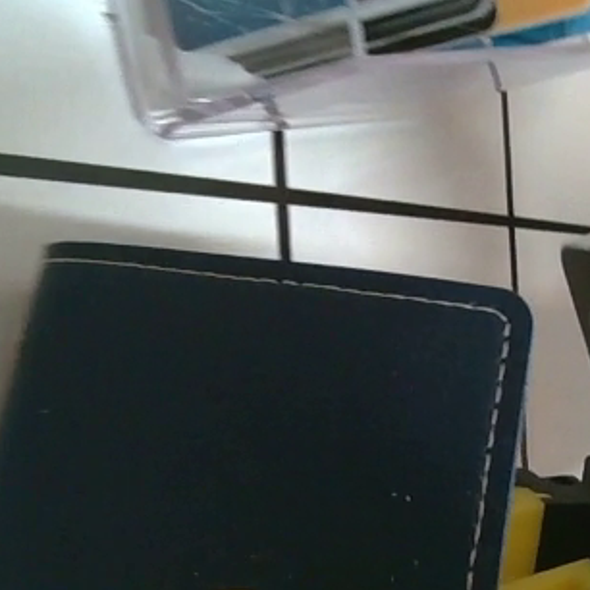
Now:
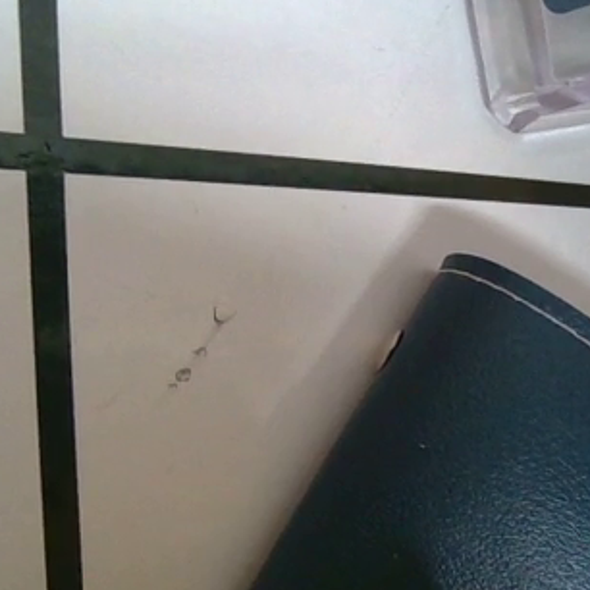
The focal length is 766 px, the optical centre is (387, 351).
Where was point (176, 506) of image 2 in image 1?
out of view
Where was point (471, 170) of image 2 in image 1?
[128, 166]
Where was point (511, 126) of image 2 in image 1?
[162, 134]
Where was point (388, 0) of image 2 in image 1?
[48, 35]
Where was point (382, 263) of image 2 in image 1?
[52, 234]
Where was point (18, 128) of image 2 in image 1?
out of view
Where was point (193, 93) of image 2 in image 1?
out of view
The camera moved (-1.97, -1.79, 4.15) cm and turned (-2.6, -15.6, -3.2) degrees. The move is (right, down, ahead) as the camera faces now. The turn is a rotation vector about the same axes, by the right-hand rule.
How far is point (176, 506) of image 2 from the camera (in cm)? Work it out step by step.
Same point in image 1: out of view, so can't triangulate
Estimated depth ≈ 9.4 cm
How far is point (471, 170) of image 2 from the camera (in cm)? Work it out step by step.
Same point in image 1: (128, 166)
Lens distortion: small
With the camera's turn undone = (128, 166) rotated by (2.6, 15.6, 3.2) degrees = (355, 131)
Disparity in x = 355 − 471 = -116 px
Pixels from centre = 355 − 387 = -32 px
Depth = (focal length × move right − pixels from centre × move ahead) / disparity = (766 × (-1.97) − (-32) × 4.15) / (-116) = (-1509.02 − (-132.8)) / (-116) = -1376.22 / (-116) = 11.9 cm
